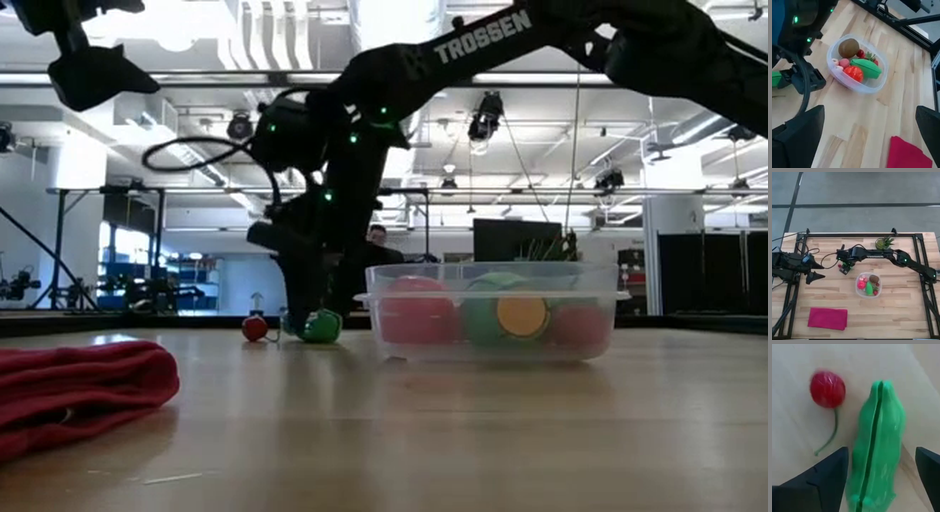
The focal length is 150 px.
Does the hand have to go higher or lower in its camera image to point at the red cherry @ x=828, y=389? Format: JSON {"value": "up"}
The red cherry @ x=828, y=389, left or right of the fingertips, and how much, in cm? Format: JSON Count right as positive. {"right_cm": -4.0}
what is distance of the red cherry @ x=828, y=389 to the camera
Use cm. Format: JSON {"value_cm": 10.4}
